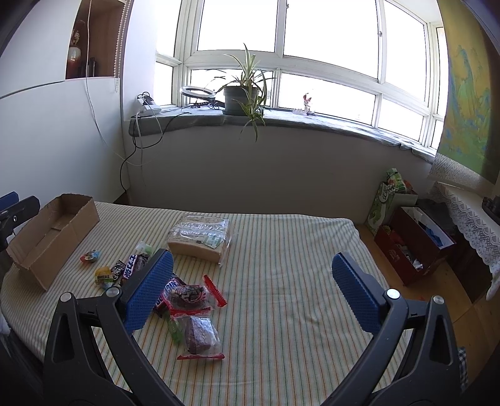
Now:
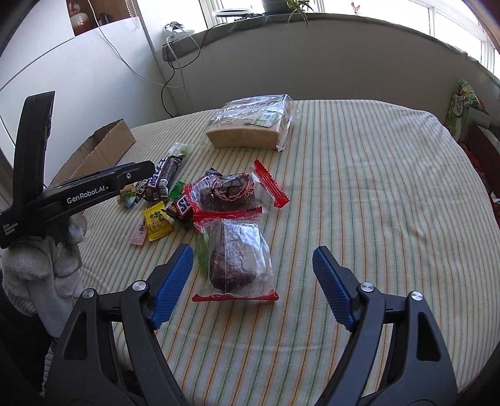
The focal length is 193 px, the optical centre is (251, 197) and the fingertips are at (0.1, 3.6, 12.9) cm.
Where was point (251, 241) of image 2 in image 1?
[207, 328]
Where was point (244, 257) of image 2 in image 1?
[205, 336]
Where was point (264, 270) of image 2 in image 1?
[215, 343]
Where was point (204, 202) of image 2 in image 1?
[173, 301]
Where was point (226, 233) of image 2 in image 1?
[193, 324]
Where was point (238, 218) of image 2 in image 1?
[196, 313]
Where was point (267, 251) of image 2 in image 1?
[216, 332]
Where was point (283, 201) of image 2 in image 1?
[223, 303]
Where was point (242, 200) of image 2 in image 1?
[198, 302]
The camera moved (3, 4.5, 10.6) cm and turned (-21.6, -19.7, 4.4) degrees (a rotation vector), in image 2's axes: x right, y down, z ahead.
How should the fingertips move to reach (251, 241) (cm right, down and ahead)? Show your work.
Same point in image 1: (207, 328)
Lens distortion: too large to triangulate
Estimated depth ≈ 12.4 cm
Right of the camera = (x − centre x) × depth / focal length = (251 − 251) × 12.4 / 193 = 0.0 cm
Down from the camera = (y − centre y) × depth / focal length = (241 − 197) × 12.4 / 193 = 2.8 cm
From the fingertips = (right, down, depth) − fingertips = (0.0, 2.8, 12.4) − (0.1, 3.6, 12.9) = (-0.1, -0.8, -0.5) cm
Between the fingers? yes
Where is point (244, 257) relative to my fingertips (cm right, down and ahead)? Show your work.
Same point in image 1: (205, 336)
Lens distortion: too large to triangulate
Estimated depth ≈ 11.5 cm
Right of the camera = (x − centre x) × depth / focal length = (244 − 251) × 11.5 / 193 = -0.4 cm
Down from the camera = (y − centre y) × depth / focal length = (257 − 197) × 11.5 / 193 = 3.6 cm
From the fingertips = (right, down, depth) − fingertips = (-0.4, 3.6, 11.5) − (0.1, 3.6, 12.9) = (-0.5, 0.0, -1.4) cm
Between the fingers? yes
